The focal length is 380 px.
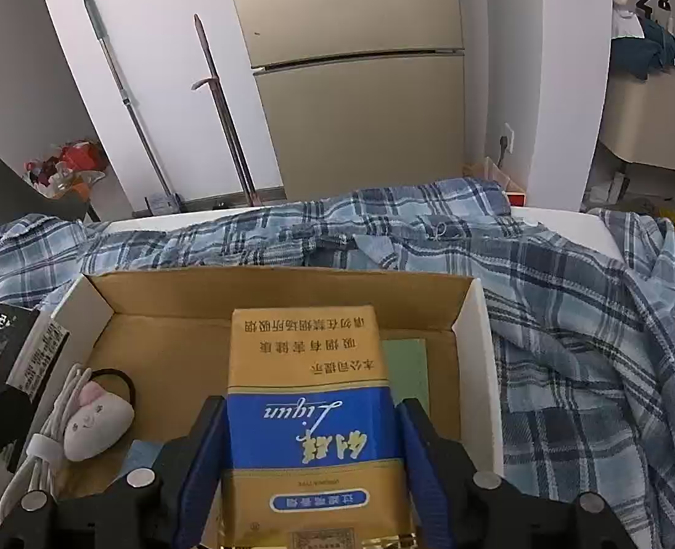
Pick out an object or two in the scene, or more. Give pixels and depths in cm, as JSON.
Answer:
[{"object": "gold-and-blue pack", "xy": [309, 421], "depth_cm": 10.9}]

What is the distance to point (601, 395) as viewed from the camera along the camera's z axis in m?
0.154

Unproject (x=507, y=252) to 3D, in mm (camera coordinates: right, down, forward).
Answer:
(104, -15, 217)

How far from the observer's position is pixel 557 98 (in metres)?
0.889

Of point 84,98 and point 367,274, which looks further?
point 84,98

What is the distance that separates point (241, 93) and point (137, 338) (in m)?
1.373

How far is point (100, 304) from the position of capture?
0.730 feet

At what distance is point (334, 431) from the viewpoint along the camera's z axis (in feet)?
0.352

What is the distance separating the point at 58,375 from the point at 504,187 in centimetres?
131.1

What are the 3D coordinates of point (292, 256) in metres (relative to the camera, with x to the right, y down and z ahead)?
(-0.028, -0.012, 0.239)

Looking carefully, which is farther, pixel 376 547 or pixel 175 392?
pixel 175 392

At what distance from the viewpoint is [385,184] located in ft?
3.484

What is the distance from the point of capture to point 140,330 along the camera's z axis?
0.725ft

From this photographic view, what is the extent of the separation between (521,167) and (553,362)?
1170 mm

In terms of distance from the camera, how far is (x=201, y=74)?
127.3 cm

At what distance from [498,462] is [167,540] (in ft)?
0.344

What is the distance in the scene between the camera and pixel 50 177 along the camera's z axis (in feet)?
6.390

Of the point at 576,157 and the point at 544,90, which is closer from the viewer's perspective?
the point at 544,90
